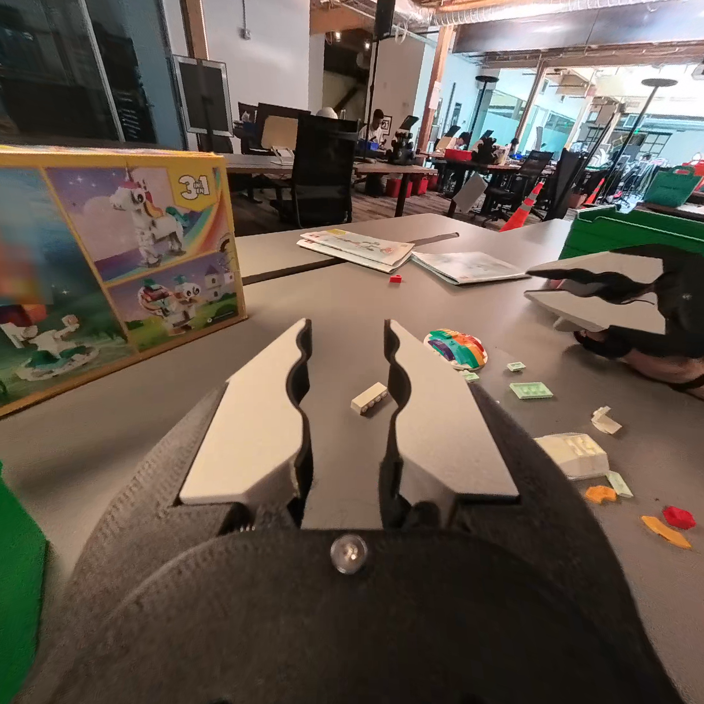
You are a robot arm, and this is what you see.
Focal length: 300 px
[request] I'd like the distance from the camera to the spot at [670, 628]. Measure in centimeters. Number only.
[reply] 14
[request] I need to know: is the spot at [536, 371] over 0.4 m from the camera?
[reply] nope
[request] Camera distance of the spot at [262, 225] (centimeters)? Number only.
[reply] 325
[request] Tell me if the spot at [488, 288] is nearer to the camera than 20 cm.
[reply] nope
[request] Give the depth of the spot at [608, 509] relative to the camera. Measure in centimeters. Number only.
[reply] 18
